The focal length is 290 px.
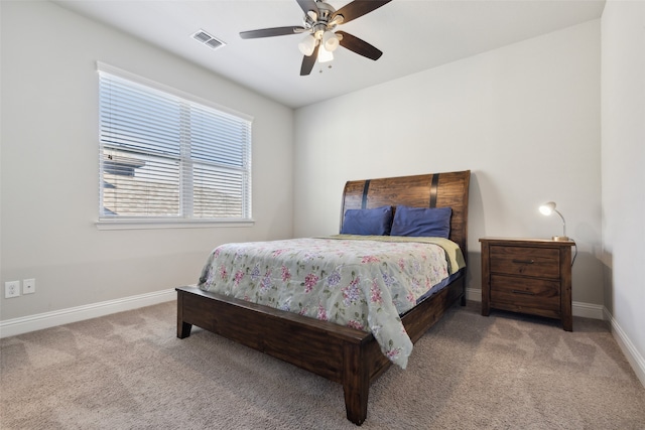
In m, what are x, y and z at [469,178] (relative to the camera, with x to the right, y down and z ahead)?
(1.57, -0.39, 3.10)

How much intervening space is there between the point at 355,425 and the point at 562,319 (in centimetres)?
203

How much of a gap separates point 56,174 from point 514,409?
11.5 feet

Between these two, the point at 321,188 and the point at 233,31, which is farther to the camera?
the point at 321,188

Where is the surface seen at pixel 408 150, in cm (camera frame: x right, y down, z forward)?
(107, -80, 361)

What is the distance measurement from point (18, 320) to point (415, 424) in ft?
9.53

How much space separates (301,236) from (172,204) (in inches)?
78.4

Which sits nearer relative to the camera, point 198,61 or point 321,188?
point 198,61

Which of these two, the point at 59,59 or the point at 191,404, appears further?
the point at 59,59

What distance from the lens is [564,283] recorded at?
229 cm

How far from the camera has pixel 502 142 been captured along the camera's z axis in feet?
9.87

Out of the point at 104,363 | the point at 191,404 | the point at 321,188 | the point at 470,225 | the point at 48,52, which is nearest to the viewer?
the point at 191,404

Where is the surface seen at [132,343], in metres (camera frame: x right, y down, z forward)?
(-1.35, 0.92, 2.06)

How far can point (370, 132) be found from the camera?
3.93 metres

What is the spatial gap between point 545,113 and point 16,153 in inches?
180

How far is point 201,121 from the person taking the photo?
3.51 m

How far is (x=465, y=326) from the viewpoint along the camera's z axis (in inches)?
93.2

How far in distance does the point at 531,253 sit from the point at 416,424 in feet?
6.12

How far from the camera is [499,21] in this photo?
263 centimetres

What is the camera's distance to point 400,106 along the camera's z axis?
3678mm

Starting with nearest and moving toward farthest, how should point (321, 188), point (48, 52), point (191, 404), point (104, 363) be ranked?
point (191, 404) → point (104, 363) → point (48, 52) → point (321, 188)

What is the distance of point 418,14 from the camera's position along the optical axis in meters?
2.53

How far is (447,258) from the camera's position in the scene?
8.07 ft
